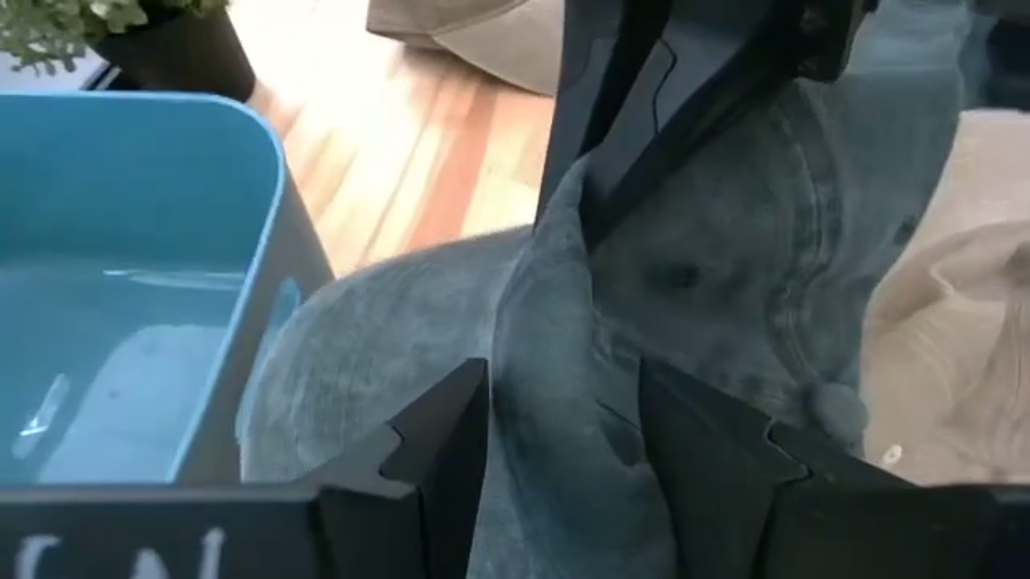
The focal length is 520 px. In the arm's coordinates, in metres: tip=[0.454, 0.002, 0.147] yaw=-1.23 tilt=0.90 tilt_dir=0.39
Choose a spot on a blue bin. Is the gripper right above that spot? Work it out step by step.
Blue bin: pixel (131, 275)
Where the gripper would land: (567, 386)
Error right in the image ≈ -0.250 m
Error up in the image ≈ 0.127 m
Image right, in the arm's axes = (cos(yaw), sin(yaw)) = (cos(-1.23), sin(-1.23)) = (0.334, -0.942)
Image up, in the arm's axes = (-sin(yaw), cos(yaw)) = (0.942, 0.334)
Move = error right × image right + error up × image up = -0.250 × (0.334, -0.942) + 0.127 × (0.942, 0.334) = (0.036, 0.278) m
Goal = tip + move = (0.454, 0.002) + (0.036, 0.278) = (0.490, 0.280) m
Length of the move = √(0.036² + 0.278²) = 0.280 m
Lined up (within 0.02 m)? 0.280 ≥ 0.02, so no
